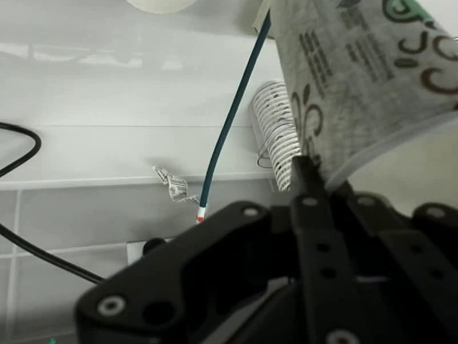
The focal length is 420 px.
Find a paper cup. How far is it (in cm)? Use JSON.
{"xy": [413, 130], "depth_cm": 12.8}
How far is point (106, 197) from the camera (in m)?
0.639
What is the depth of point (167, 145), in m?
0.720
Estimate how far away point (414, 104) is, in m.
0.133
